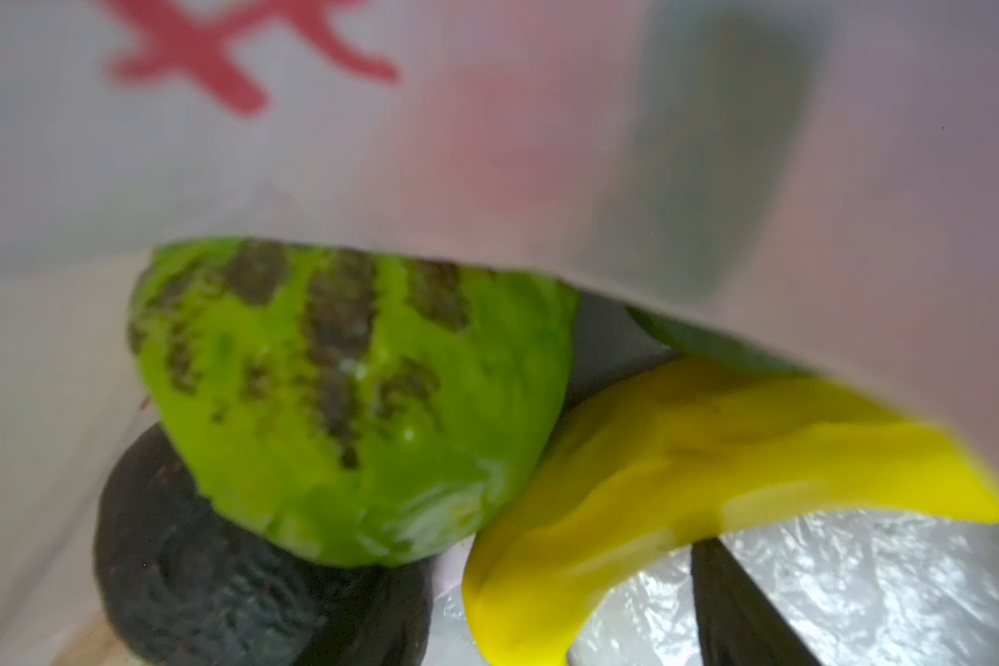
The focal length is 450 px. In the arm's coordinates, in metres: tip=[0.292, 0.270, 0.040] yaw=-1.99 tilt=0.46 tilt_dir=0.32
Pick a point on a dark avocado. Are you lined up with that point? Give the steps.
Dark avocado: at (216, 604)
Where the gripper would land: (551, 557)
Error right in the image ≈ -0.060 m
Error up in the image ≈ -0.005 m
Image right, in the arm's axes = (cos(yaw), sin(yaw)) = (cos(-1.99), sin(-1.99)) = (-0.407, -0.913)
Image up, in the arm's axes = (-sin(yaw), cos(yaw)) = (0.913, -0.407)
Move = error right · image right + error up · image up = -0.060 · (-0.407, -0.913) + (-0.005) · (0.913, -0.407) = (0.020, 0.057) m
Goal = tip + move = (0.292, 0.270) + (0.020, 0.057) = (0.312, 0.327) m
Length of the move = √(0.020² + 0.057²) = 0.060 m
Lined up (within 0.02 m)? 0.060 ≥ 0.02, so no
